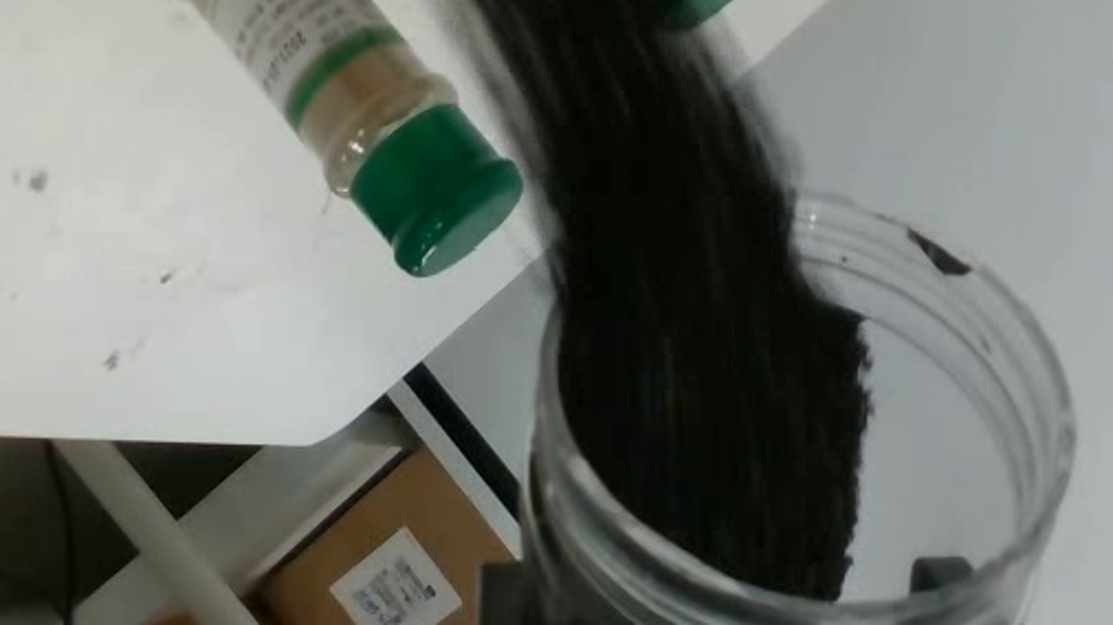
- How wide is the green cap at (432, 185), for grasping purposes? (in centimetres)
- I'd estimate 3.1 centimetres.
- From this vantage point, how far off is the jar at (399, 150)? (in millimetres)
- Estimated at 300 millimetres.
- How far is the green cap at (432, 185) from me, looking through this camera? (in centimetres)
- About 29.8 centimetres from the camera.
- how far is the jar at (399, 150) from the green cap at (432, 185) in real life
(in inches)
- Straight line: 0.5 inches.
